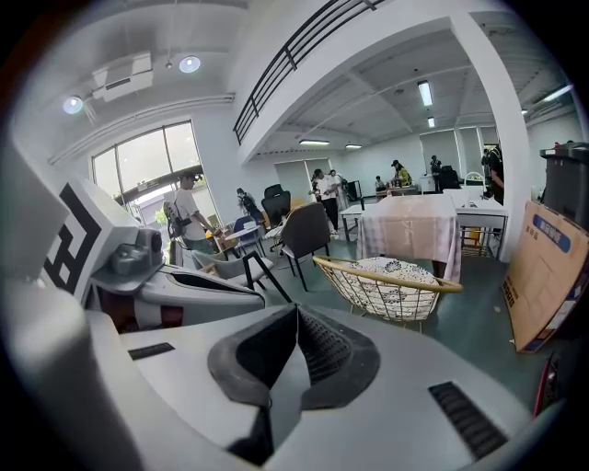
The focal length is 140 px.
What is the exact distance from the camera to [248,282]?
3.031ft

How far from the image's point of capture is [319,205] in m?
1.041

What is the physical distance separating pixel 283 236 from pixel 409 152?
6012 mm

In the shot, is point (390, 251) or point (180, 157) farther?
point (180, 157)

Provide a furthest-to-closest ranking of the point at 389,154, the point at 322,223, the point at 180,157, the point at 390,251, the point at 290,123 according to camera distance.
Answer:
the point at 389,154
the point at 180,157
the point at 290,123
the point at 322,223
the point at 390,251

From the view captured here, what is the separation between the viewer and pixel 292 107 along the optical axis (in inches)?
68.35

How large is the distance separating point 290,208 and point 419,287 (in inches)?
85.64

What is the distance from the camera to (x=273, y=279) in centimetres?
107.2

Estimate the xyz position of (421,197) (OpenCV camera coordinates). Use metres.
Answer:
(1.052, -0.325, 0.913)

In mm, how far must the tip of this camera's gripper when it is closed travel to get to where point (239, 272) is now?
938

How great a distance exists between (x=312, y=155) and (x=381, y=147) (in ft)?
9.418

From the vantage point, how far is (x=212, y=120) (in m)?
3.109

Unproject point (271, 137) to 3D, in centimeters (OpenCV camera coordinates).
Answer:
(-64.9, -255.5, 313.5)

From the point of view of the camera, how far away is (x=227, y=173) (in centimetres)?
370.7

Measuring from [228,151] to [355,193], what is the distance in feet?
17.436

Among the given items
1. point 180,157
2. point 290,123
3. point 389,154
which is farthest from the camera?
point 389,154

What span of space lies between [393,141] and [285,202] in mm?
5369

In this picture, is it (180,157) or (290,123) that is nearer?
(290,123)

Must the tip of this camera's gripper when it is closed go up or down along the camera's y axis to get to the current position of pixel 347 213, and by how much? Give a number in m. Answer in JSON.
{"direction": "up", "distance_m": 0.367}

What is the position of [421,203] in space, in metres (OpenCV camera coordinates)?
(0.899, -0.231, 0.786)

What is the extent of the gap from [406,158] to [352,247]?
16.505 ft

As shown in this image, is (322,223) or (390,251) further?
(322,223)

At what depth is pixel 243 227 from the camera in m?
2.177

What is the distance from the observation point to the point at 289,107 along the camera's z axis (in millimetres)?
1716

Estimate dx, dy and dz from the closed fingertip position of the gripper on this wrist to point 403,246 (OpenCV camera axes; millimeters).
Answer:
(689, 13, 654)

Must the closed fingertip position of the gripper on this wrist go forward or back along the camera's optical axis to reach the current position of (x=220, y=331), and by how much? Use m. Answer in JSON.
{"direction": "back", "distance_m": 0.054}

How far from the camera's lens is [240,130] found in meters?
3.378
